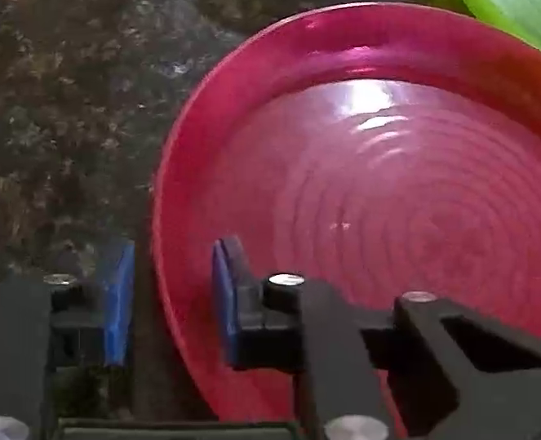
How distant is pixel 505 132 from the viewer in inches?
8.30

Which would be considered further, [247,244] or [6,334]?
[247,244]

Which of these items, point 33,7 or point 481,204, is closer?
point 481,204

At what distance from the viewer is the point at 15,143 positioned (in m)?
0.187

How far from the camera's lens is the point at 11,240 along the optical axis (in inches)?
6.73

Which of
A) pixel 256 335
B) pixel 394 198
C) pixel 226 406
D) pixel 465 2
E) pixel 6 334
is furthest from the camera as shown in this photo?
pixel 465 2

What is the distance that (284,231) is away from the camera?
17.9cm

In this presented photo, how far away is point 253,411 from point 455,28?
15.0cm

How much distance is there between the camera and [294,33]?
197mm

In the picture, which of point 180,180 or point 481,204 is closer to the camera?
point 180,180

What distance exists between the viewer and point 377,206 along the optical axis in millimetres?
189

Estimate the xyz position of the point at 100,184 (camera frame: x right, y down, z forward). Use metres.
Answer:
(-0.053, -0.011, 0.186)

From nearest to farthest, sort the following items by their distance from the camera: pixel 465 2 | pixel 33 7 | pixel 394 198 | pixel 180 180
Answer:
pixel 180 180
pixel 394 198
pixel 33 7
pixel 465 2

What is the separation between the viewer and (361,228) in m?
0.184

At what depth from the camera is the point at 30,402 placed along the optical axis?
6.6cm

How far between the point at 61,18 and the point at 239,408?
0.161 meters

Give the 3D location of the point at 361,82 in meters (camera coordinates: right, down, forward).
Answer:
(0.033, -0.048, 0.210)

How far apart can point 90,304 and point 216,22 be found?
0.514 ft

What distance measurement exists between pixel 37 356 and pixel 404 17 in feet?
0.585

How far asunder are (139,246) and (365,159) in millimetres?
77

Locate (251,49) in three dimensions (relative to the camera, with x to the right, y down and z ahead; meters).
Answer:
(-0.006, -0.055, 0.191)

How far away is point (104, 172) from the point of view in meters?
0.188

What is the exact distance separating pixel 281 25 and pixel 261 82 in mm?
20
